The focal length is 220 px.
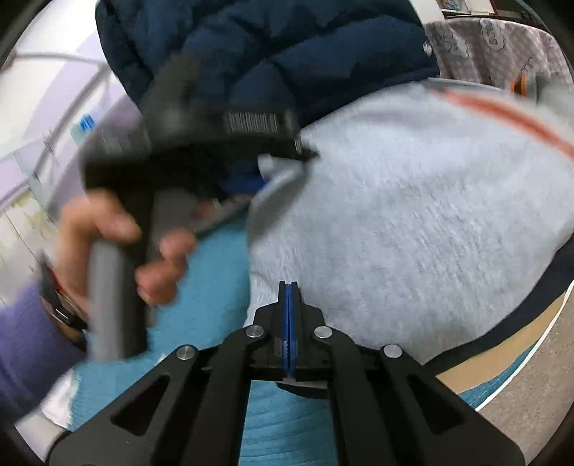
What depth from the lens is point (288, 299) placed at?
0.356ft

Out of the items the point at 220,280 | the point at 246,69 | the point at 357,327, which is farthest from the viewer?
the point at 220,280

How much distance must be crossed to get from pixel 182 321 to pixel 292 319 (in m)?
0.41

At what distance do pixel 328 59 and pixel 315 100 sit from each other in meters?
0.09

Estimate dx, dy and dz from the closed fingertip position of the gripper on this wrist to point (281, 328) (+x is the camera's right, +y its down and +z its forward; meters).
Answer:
(-0.003, 0.003, -0.042)

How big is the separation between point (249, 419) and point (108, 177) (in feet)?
0.96

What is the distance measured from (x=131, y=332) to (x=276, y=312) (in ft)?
0.32

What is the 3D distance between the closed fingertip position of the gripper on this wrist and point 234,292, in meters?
0.29

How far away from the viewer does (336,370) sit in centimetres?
6.0

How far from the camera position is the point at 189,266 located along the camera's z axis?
1.807 ft

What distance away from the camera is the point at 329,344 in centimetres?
7.3

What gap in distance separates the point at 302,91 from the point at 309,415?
0.49m

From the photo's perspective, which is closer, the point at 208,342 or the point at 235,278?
the point at 208,342

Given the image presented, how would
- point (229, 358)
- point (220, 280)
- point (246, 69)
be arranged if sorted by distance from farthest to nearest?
point (220, 280) → point (246, 69) → point (229, 358)

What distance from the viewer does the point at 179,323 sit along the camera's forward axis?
40.8cm

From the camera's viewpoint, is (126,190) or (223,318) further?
(223,318)

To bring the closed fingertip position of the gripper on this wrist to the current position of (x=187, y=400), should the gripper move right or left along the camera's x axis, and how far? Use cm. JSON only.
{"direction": "left", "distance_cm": 3.2}

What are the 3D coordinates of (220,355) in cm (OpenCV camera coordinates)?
(-2.3, 4.2, 6.6)

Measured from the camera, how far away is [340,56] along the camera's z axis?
0.29 meters

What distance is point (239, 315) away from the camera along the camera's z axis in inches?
13.67

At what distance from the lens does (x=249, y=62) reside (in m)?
0.30

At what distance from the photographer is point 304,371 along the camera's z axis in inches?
2.62

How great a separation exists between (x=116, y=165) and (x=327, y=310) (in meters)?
0.15

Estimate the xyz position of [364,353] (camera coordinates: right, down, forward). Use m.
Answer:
(0.030, 0.045, 0.072)

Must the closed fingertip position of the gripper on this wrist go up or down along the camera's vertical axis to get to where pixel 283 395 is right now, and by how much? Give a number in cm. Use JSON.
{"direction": "down", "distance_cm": 15.5}

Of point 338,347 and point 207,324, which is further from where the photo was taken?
point 207,324

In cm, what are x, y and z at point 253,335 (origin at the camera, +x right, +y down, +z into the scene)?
(-1.3, 3.9, 7.9)
